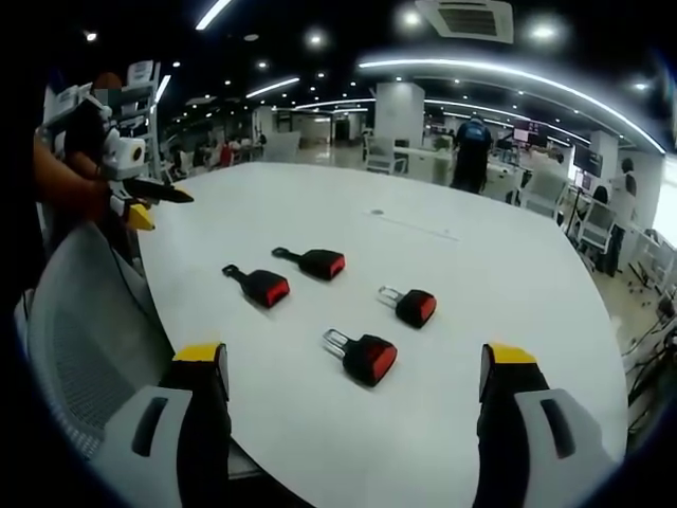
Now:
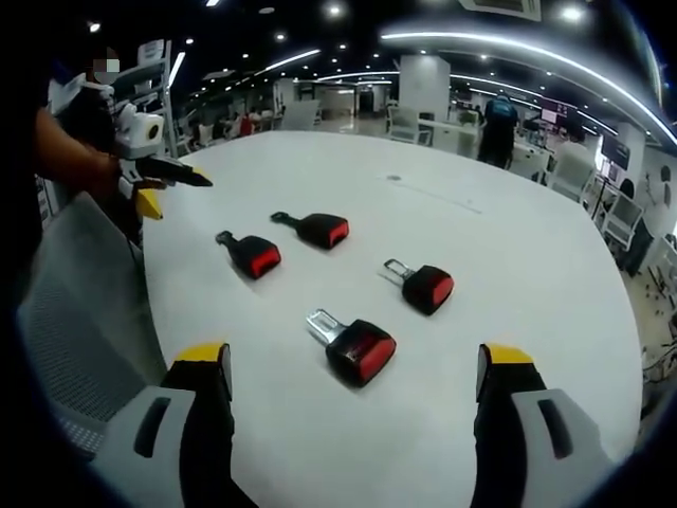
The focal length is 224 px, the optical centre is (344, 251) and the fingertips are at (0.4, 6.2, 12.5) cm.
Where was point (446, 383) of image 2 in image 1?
[441, 379]
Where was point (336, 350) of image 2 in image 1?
[351, 359]
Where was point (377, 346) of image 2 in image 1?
[383, 353]
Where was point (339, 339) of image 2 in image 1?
[351, 351]
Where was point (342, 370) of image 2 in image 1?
[357, 374]
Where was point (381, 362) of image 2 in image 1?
[387, 366]
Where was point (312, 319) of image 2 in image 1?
[326, 337]
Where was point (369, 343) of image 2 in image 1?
[377, 351]
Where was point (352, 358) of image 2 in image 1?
[366, 363]
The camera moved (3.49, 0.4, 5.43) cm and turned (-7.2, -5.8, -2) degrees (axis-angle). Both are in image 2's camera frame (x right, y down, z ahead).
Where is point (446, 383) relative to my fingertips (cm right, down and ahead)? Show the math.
Same point in image 1: (441, 379)
Lens distortion: too large to triangulate
Depth ≈ 16.6 cm
Right of the camera ≈ 9.6 cm
Down from the camera ≈ 12.4 cm
Offset = (right, down, depth) − fingertips = (9.6, 12.4, 16.6) − (0.4, 6.2, 12.5) = (9.2, 6.2, 4.1) cm
Between the fingers? no
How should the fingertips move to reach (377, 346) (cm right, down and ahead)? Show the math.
Same point in image 1: (383, 353)
Lens distortion: too large to triangulate
Depth ≈ 17.5 cm
Right of the camera ≈ 2.8 cm
Down from the camera ≈ 8.0 cm
Offset = (right, down, depth) − fingertips = (2.8, 8.0, 17.5) − (0.4, 6.2, 12.5) = (2.4, 1.8, 5.0) cm
Between the fingers? no
